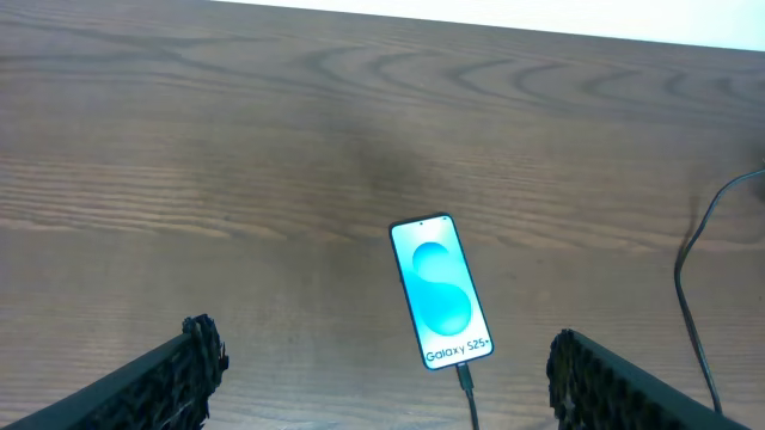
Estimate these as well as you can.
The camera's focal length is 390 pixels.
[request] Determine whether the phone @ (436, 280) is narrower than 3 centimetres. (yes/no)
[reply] No
